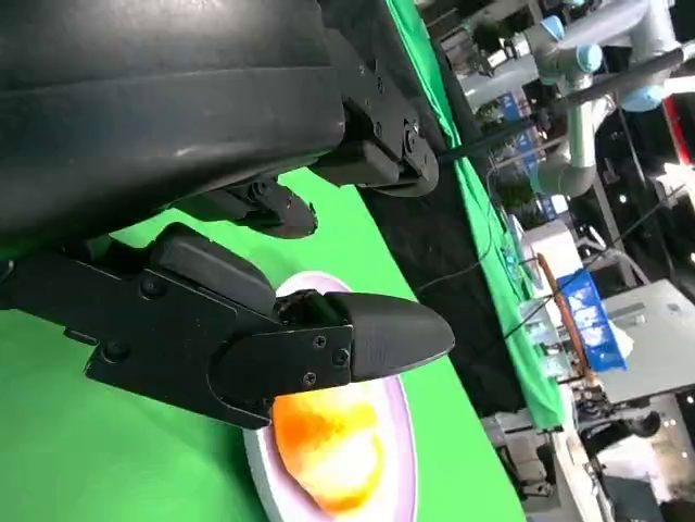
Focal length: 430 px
Operator: Tell me the distance from the camera to the surface at (666, 108).
Robot: 446.9 cm
Operator: Depth reading at the surface at (356, 463)?
Robot: 23.2 cm
Operator: Based on this photo, what's the distance between the surface at (533, 315) and the surface at (558, 345)?
Robot: 10.9 cm
Operator: How far does the camera sit from the surface at (533, 315)?
Robot: 95.6 cm
